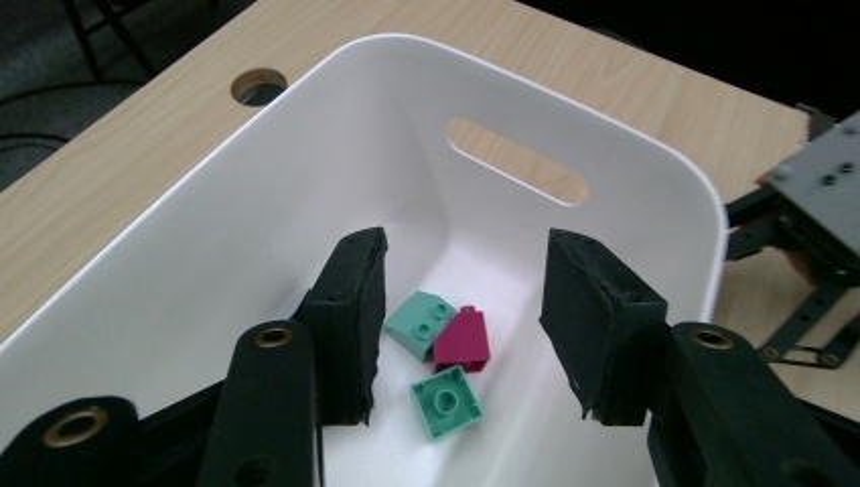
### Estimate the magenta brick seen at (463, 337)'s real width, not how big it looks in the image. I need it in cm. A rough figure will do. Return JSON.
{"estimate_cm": 3}

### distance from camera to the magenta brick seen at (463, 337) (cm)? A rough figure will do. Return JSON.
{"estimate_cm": 25}

